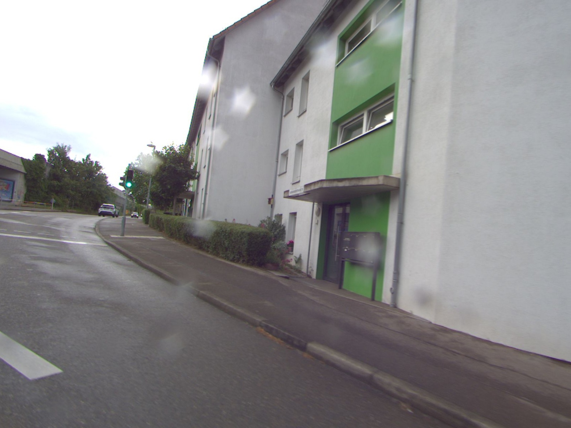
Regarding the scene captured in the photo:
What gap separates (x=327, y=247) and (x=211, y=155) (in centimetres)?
837

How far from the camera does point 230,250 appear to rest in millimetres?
11509

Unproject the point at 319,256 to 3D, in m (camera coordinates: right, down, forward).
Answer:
(1.12, 1.33, 11.26)

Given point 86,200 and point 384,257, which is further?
point 86,200

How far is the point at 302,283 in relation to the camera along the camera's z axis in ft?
32.2

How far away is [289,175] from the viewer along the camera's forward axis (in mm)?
15064

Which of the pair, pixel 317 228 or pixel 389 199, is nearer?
pixel 389 199

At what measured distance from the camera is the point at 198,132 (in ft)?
96.9

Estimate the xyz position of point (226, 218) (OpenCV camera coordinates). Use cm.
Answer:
(-268, 20, 1643)

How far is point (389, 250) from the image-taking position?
761 cm

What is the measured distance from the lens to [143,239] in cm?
1687

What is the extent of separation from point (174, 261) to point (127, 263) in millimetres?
1208

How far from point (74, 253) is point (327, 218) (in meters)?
7.51

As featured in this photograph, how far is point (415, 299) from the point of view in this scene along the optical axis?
6613 mm

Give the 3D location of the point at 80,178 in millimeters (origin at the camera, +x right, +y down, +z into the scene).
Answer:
(-39048, -6549, 70339)

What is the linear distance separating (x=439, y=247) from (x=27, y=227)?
17104 millimetres

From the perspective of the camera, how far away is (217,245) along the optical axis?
12361 mm

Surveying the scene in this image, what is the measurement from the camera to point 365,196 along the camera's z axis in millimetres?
8823

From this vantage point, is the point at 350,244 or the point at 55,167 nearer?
the point at 350,244

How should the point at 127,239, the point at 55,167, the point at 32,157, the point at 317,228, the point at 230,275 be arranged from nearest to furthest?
1. the point at 230,275
2. the point at 317,228
3. the point at 127,239
4. the point at 32,157
5. the point at 55,167

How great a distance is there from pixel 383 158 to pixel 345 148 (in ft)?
6.96

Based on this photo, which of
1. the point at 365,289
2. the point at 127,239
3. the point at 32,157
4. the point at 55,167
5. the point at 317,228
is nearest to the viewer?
the point at 365,289

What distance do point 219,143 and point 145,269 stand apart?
8.40 metres
